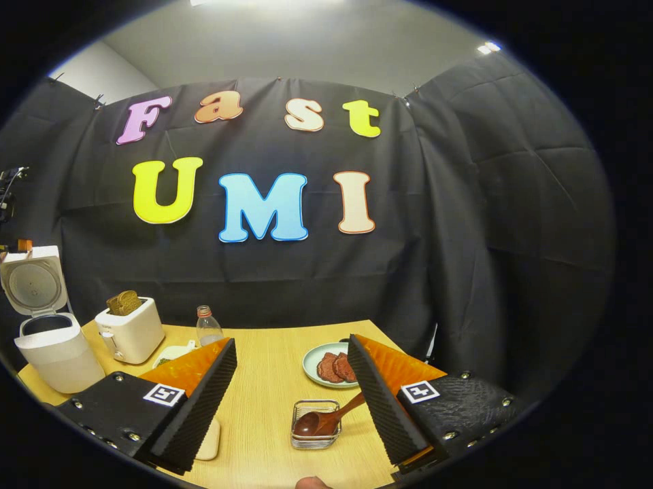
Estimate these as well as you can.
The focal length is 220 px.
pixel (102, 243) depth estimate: 61 centimetres
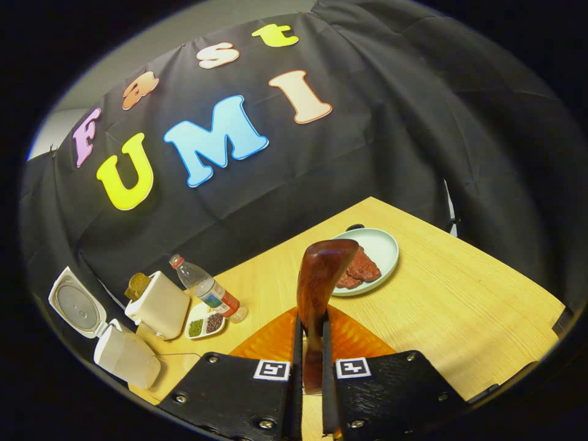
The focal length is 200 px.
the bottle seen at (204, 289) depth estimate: 38 centimetres
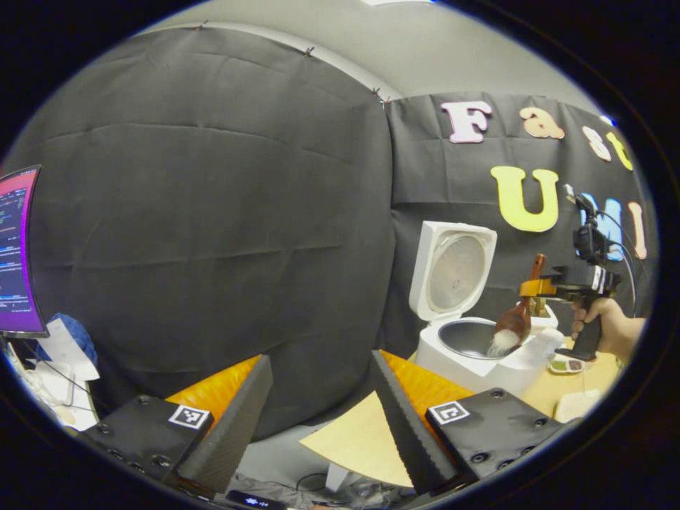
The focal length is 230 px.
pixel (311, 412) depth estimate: 91 centimetres
